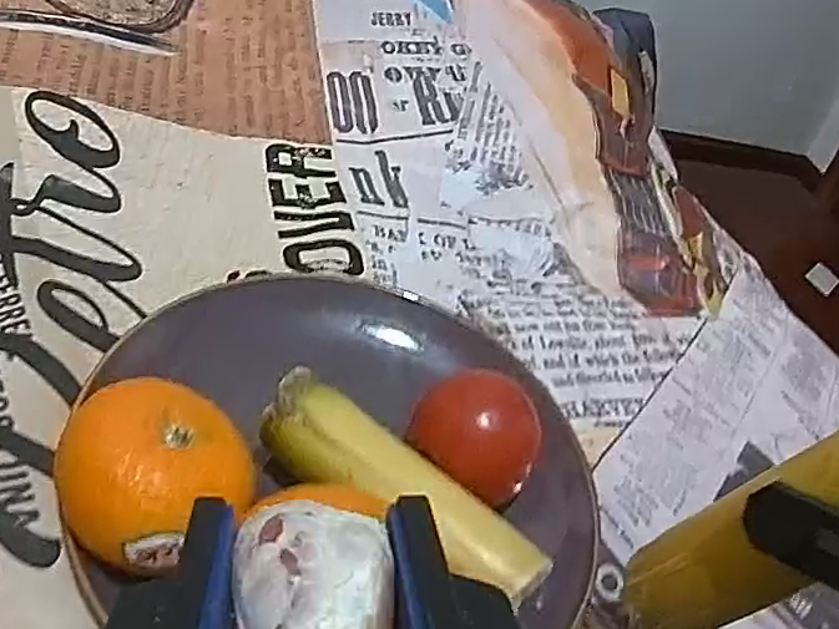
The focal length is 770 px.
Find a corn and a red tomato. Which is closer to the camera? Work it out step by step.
Corn: pixel (738, 553), depth ≈ 17.9 cm
Red tomato: pixel (474, 434), depth ≈ 25.8 cm
Comparison: 17.9 < 25.8
Answer: corn
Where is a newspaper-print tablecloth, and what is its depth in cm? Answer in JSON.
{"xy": [565, 272], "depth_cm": 42.6}
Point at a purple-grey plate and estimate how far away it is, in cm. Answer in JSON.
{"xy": [291, 334], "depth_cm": 31.4}
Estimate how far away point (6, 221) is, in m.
0.355
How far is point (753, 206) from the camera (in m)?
1.789
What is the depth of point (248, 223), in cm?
39.8
